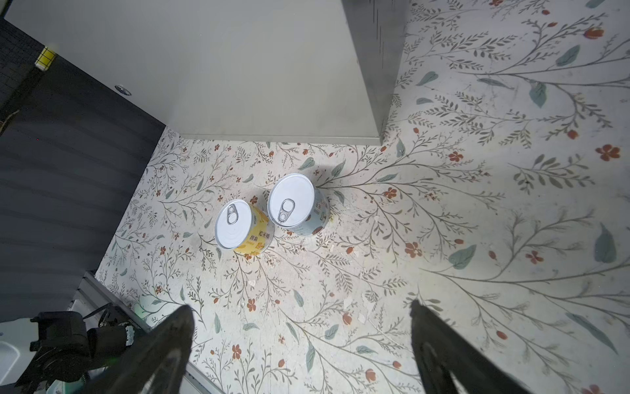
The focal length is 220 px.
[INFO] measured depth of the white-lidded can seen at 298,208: 29.8 centimetres
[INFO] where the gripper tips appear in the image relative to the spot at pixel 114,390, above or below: above
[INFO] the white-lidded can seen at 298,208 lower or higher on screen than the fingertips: higher
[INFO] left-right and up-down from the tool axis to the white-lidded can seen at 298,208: 0.4 centimetres to the left; 6.5 centimetres down
